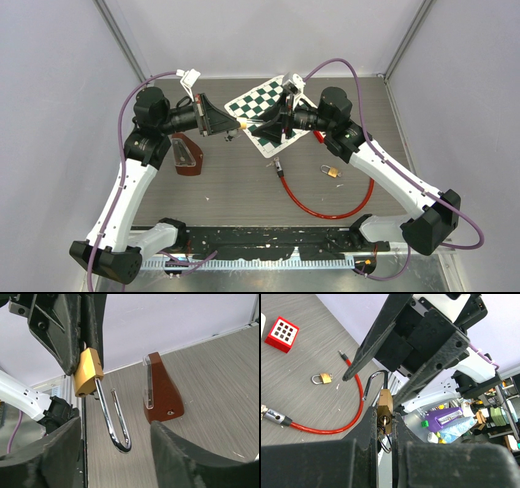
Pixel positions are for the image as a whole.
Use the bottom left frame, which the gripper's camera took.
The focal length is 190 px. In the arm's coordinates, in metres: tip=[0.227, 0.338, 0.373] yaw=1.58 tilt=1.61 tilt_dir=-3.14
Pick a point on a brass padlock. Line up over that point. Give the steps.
Brass padlock: pixel (86, 371)
Going straight down, the gripper lands at: (113, 422)
Error right in the image ≈ -0.011 m
Error up in the image ≈ 0.019 m
Image right, in the arm's axes = (cos(yaw), sin(yaw)) = (cos(1.58), sin(1.58)) = (-0.009, 1.000)
Image up, in the arm's axes = (-sin(yaw), cos(yaw)) = (-1.000, -0.009)
Move = error right × image right + error up × image up = -0.011 × (-0.009, 1.000) + 0.019 × (-1.000, -0.009) = (-0.019, -0.011) m
New position = tip + move = (0.227, 0.338) + (-0.019, -0.011) = (0.208, 0.327) m
Distance to move = √((-0.019)² + (-0.011)²) = 0.022 m
Already lined up (within 0.02 m)? 0.022 ≥ 0.02, so no
